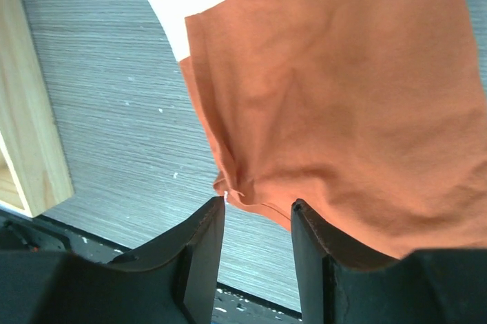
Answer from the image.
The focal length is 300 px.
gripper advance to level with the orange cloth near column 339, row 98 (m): 0.06
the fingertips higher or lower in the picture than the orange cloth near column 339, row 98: lower
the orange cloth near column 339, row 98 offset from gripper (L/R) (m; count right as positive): 0.05
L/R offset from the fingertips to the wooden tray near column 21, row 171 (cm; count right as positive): -22
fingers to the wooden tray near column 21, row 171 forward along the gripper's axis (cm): 9
